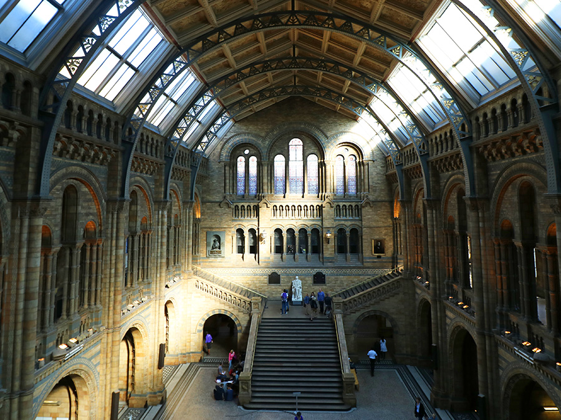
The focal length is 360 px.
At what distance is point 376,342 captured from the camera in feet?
87.6

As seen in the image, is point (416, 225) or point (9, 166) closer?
point (9, 166)

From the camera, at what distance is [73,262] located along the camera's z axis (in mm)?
14268

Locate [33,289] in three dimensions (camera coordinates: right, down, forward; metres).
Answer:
(-7.23, 2.33, 11.25)

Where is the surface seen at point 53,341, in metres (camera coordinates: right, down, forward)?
(-7.55, 4.42, 12.74)

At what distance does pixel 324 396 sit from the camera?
737 inches

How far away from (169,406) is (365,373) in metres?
11.7

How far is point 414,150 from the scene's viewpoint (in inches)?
908

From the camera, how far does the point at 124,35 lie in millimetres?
13498

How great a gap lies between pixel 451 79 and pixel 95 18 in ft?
43.0

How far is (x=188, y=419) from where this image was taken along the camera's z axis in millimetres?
17668

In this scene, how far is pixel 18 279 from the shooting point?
10969 mm

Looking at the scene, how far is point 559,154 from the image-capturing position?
379 inches

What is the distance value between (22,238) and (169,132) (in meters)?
11.9

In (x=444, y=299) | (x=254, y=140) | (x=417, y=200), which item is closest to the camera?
(x=444, y=299)

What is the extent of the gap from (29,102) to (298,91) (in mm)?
19039

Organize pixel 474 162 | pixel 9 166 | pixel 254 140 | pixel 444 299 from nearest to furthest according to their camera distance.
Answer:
pixel 9 166 < pixel 474 162 < pixel 444 299 < pixel 254 140

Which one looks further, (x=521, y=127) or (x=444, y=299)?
(x=444, y=299)

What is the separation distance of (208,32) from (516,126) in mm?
12961

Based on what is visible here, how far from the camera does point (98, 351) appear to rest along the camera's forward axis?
1552cm

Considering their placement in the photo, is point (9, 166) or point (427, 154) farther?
point (427, 154)

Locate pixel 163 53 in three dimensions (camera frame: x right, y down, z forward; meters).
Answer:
(-4.98, -6.73, 16.06)

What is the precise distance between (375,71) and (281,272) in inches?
658
